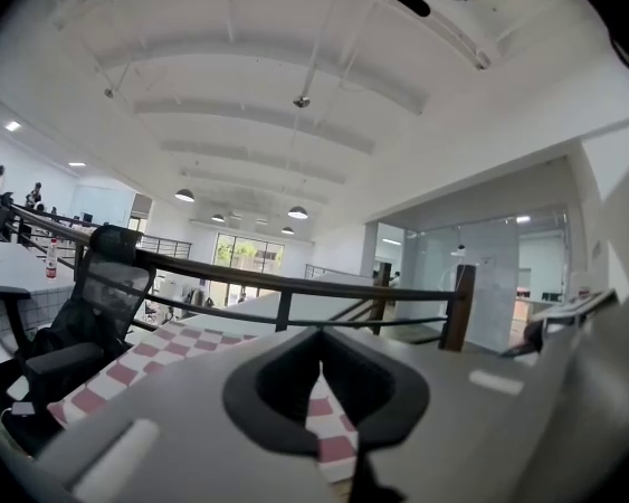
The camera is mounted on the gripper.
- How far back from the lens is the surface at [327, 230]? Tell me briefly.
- Roughly 5.24 meters.
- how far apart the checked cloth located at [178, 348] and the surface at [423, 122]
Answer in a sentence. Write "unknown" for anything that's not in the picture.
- They're about 3.22 meters apart.
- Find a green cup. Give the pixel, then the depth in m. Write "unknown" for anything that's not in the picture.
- unknown
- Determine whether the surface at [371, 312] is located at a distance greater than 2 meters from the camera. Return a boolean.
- true
